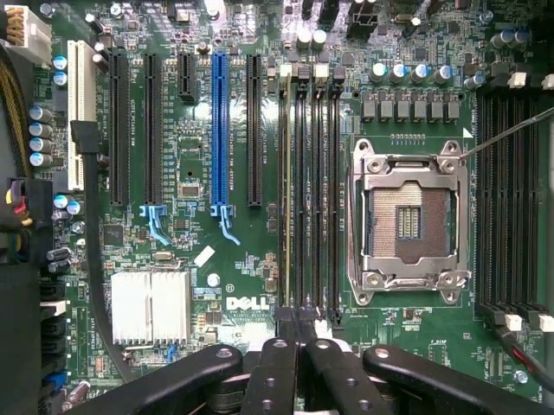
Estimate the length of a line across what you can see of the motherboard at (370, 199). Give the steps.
Real span: about 30.2 cm
Edges: (55, 197), (545, 201)
Span in the image = sqrt((545 - 55)^2 + (201 - 197)^2) = 490 px
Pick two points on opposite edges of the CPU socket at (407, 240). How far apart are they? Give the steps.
Real span: about 8.3 cm
Edges: (407, 155), (408, 290)
Span in the image = sqrt((408 - 407)^2 + (290 - 155)^2) = 135 px
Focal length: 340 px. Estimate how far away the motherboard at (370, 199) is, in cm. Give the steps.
Distance = focal length * real span / span in the image = 340 * 30.2 / 490 = 21.0 cm
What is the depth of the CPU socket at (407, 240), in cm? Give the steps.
Distance = focal length * real span / span in the image = 340 * 8.3 / 135 = 20.9 cm
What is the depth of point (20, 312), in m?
0.17
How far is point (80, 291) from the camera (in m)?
0.21
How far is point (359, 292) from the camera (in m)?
0.21
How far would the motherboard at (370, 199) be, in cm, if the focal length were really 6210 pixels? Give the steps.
Distance = focal length * real span / span in the image = 6210 * 30.2 / 490 = 382.7 cm
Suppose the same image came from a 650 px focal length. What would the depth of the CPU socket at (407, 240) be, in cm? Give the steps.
Distance = focal length * real span / span in the image = 650 * 8.3 / 135 = 40.0 cm
